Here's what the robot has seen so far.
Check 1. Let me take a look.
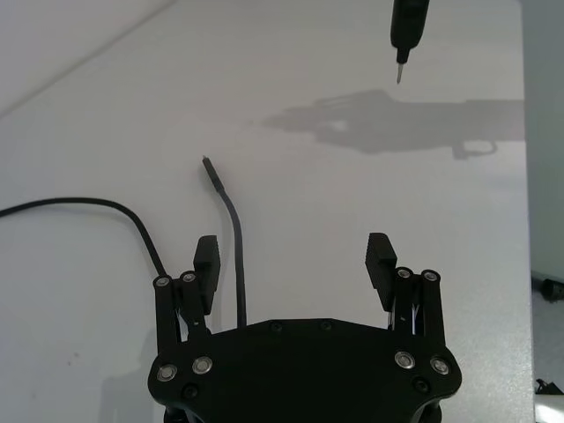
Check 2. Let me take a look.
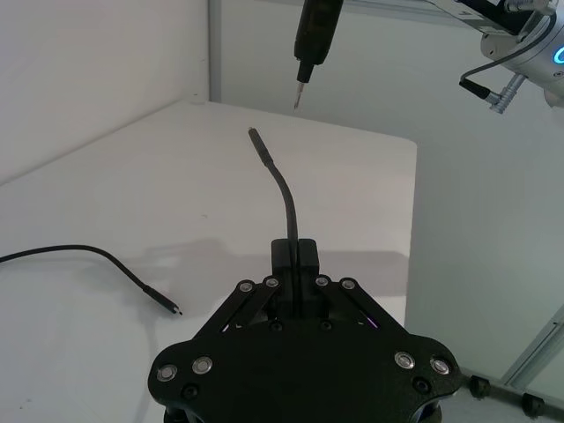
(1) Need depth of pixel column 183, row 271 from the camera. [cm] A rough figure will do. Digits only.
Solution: 35
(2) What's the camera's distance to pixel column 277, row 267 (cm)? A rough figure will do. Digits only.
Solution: 16
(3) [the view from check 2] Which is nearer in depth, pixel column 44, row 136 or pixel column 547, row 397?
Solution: pixel column 44, row 136
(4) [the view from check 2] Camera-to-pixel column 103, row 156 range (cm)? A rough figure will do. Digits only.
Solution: 54
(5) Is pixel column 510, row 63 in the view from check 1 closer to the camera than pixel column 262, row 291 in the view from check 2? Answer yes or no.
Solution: no
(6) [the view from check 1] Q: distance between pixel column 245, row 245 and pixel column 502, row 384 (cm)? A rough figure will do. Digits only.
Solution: 17
